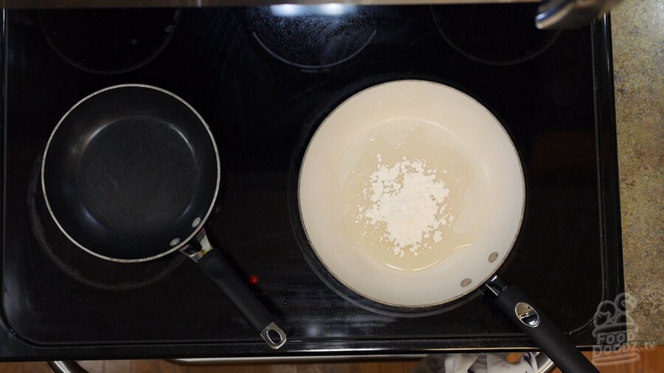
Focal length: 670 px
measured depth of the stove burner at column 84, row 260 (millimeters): 795
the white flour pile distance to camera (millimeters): 826
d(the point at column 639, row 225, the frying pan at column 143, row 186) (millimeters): 633
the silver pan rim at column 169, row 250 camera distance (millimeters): 756
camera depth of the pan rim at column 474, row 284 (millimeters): 791
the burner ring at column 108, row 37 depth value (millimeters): 821
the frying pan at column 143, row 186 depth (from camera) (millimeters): 808
